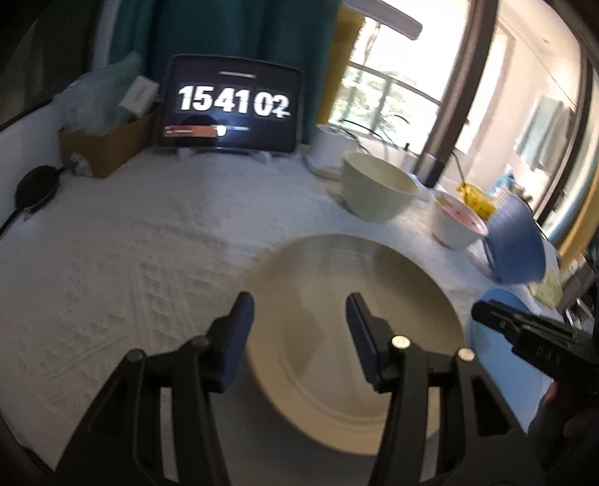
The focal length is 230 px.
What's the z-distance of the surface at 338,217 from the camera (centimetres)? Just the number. 29.4
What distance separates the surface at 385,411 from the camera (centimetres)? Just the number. 12.2
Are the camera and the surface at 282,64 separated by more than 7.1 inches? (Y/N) Y.
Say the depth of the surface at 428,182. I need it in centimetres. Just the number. 42.8
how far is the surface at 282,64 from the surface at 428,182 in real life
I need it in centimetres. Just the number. 38.2
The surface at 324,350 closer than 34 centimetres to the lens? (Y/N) Y.
